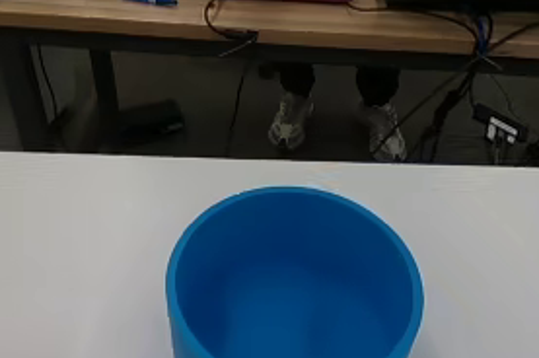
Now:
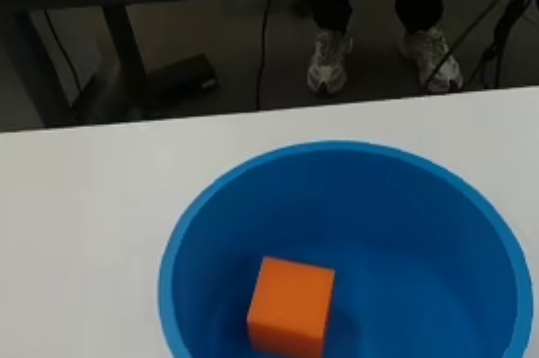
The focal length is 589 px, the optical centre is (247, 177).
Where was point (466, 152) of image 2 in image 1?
[394, 210]
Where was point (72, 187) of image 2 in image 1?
[84, 203]
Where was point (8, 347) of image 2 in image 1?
[27, 321]
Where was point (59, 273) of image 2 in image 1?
[70, 268]
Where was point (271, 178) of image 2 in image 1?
[252, 209]
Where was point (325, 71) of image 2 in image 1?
[286, 128]
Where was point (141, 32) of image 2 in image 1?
[117, 71]
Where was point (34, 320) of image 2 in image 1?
[49, 302]
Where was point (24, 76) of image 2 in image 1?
[14, 102]
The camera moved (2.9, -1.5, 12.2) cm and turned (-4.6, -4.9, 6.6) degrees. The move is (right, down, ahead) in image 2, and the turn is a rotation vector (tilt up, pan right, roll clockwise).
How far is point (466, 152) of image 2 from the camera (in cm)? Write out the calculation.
Match in image 1: (394, 210)
Lens distortion: small
Corrected for the turn = (394, 210) rotated by (4.6, 4.9, -6.6) degrees = (449, 142)
Shift in x = 449 − 466 = -17 px
Pixels from centre = 449 − 247 = 202 px
Depth = (focal length × move right − pixels from centre × move ahead) ÷ shift = (589 × 2.9 − 202 × 12.2) ÷ (-17) = (1708.1 − 2464.4) ÷ (-17) = -756.3 ÷ (-17) = 44.5 cm
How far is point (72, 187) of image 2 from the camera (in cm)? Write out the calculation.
Match in image 1: (84, 203)
Lens distortion: small
Corrected for the turn = (84, 203) rotated by (4.6, 4.9, -6.6) degrees = (138, 171)
Shift in x = 138 − 72 = 66 px
Pixels from centre = 138 − 247 = -109 px
Depth = (focal length × move right − pixels from centre × move ahead) ÷ shift = (589 × 2.9 − (-109) × 12.2) ÷ 66 = (1708.1 − (-1329.8)) ÷ 66 = 3037.9 ÷ 66 = 46.0 cm
